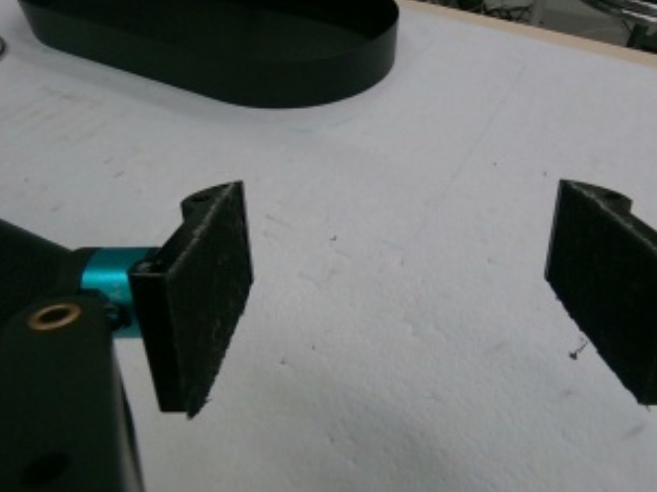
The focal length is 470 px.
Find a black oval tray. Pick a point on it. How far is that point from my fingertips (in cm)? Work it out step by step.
Where the fingertips would meet: at (399, 265), depth ≈ 11.2 cm
Black oval tray: at (261, 42), depth ≈ 34.6 cm
Forward = object depth - fingertip depth = 34.6 - 11.2 = 23.4 cm
Right of the fingertips ≈ -8.3 cm
Down from the fingertips ≈ -15.1 cm
Straight-line distance = √(forward² + right² + down²) = √(23.4² + (-8.3)² + (-15.1)²) = 29.1 cm
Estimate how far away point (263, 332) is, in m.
0.17
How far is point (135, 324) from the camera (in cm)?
7.8
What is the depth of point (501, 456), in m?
0.14
